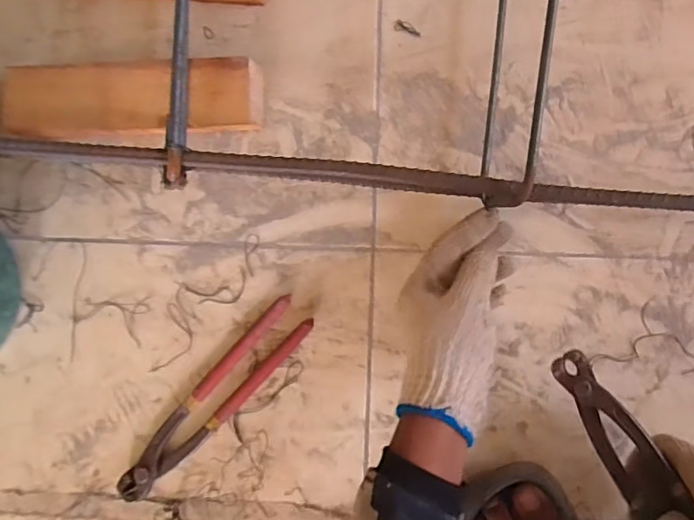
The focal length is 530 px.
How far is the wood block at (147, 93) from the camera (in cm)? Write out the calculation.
Opposite edges: (0, 106), (262, 94)
Physical span ≈ 23.5 cm
Span in pixels = √((262 − 0)² + (106 − 94)²) = 262 px
Depth = focal length × physical span / span in pixels = 530 × 23.5 / 262 = 47.5 cm
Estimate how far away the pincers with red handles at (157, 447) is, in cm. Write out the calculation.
Opposite edges: (308, 318), (132, 501)
Physical span ≈ 22.9 cm
Span in pixels = √((308 − 132)² + (501 − 318)²) = 254 px
Depth = focal length × physical span / span in pixels = 530 × 22.9 / 254 = 47.8 cm
